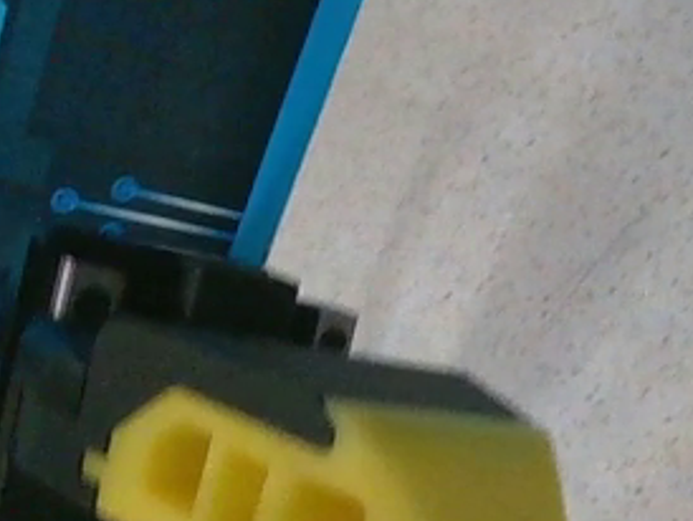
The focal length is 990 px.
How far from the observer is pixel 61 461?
137mm

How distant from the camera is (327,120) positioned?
0.71 metres

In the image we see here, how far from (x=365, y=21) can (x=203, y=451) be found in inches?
23.42

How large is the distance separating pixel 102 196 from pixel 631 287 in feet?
1.44

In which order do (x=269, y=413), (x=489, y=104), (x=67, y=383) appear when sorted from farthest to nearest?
(x=489, y=104), (x=67, y=383), (x=269, y=413)

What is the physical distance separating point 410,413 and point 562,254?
1.289ft

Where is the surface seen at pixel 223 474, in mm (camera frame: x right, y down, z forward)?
(-14, 26, 120)

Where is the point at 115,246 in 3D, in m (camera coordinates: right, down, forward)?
(-0.036, -0.002, 0.161)

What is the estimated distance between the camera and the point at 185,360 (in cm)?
12.4

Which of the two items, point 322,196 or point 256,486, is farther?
point 322,196

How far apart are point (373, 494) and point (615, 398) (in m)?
0.36

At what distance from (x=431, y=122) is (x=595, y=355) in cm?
20.4

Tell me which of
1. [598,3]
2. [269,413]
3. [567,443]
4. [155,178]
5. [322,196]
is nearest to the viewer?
[269,413]

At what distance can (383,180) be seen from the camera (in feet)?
2.09

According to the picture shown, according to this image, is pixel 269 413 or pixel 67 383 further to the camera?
pixel 67 383

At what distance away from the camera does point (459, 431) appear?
0.12 meters

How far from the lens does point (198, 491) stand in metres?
0.12

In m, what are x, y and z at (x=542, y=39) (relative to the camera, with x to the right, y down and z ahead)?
(0.107, -0.120, 0.537)

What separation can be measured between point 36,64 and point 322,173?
204 mm

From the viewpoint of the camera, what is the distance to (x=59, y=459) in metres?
0.14

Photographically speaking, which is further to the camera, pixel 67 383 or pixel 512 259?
pixel 512 259

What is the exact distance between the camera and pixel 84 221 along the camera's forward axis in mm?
760

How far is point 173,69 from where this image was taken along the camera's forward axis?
74.4 cm
